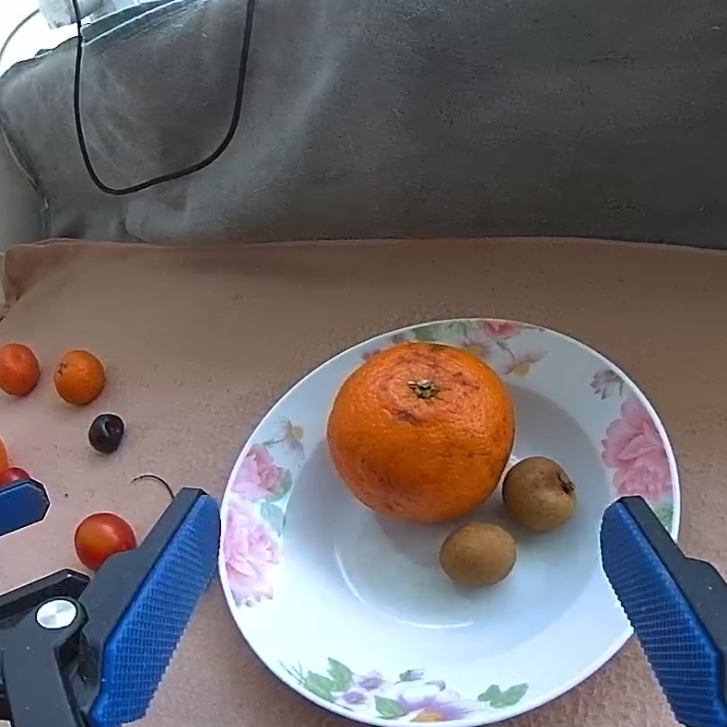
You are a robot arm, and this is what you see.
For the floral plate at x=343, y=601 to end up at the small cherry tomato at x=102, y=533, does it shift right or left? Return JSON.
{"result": "left"}
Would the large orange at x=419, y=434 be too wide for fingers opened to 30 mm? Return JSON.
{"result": true}
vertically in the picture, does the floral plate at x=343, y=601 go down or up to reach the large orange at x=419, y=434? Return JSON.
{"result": "up"}
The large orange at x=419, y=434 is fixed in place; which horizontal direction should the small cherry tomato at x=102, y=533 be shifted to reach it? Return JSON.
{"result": "right"}
